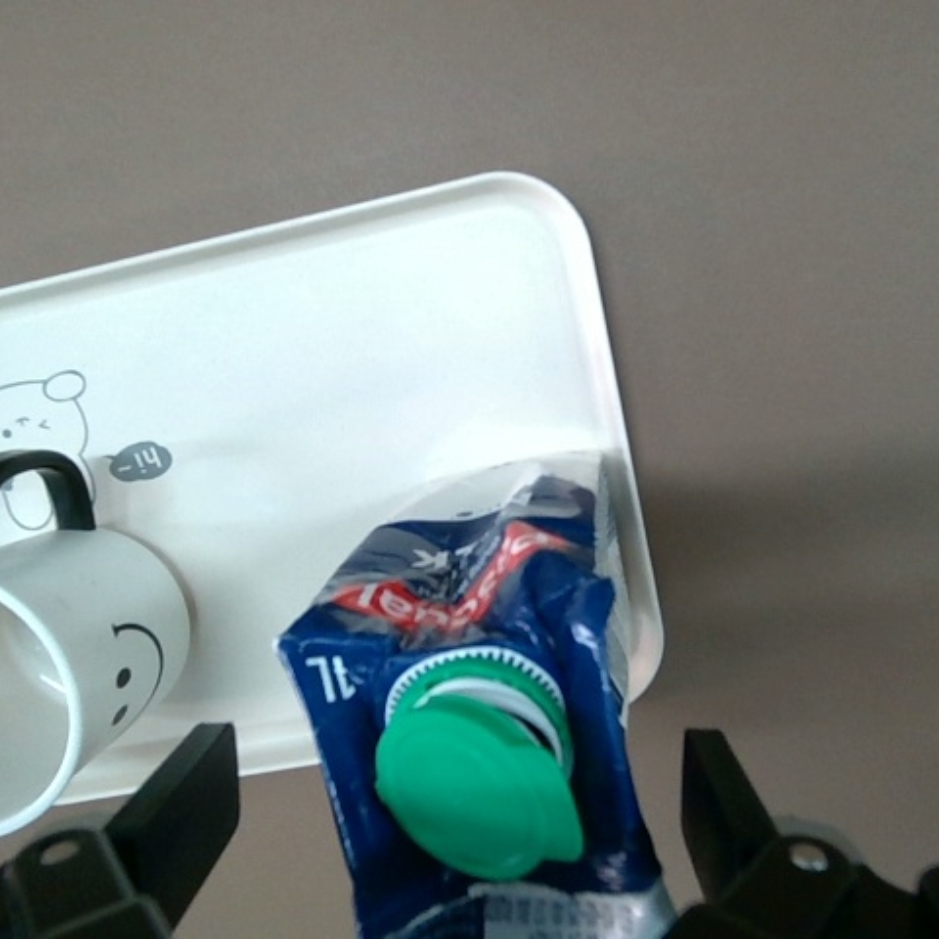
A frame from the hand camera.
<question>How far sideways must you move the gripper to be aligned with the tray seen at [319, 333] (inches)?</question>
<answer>2.7 inches left</answer>
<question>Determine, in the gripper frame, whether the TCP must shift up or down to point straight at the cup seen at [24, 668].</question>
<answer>Down</answer>
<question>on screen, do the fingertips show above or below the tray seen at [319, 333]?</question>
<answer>Below</answer>
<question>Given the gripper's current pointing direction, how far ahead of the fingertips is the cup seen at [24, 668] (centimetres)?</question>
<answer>15.8 centimetres</answer>
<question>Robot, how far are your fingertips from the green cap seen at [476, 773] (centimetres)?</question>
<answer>5.1 centimetres</answer>
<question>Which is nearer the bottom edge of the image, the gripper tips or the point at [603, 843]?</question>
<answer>The point at [603, 843]</answer>
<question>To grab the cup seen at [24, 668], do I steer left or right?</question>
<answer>Left</answer>
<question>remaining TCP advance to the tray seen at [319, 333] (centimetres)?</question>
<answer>15.9 centimetres</answer>
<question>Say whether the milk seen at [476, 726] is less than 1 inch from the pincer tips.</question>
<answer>No</answer>
